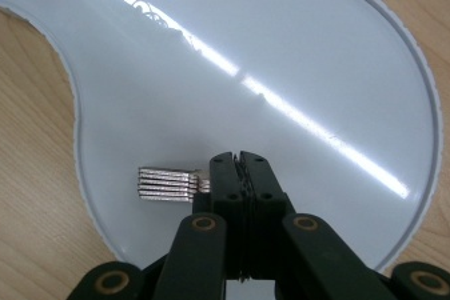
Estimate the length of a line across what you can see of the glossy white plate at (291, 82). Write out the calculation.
Physical span: about 17.0 cm
Edges: (76, 134), (441, 134)
Span in the image = 441 - 76 = 365 px
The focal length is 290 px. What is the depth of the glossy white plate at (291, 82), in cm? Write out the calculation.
Depth = focal length * physical span / span in the image = 290 * 17.0 / 365 = 13.5 cm
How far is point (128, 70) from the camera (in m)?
0.14
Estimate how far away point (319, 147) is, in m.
0.14
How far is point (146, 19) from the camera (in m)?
0.14
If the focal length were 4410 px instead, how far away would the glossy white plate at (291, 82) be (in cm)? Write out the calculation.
Depth = focal length * physical span / span in the image = 4410 * 17.0 / 365 = 205.4 cm
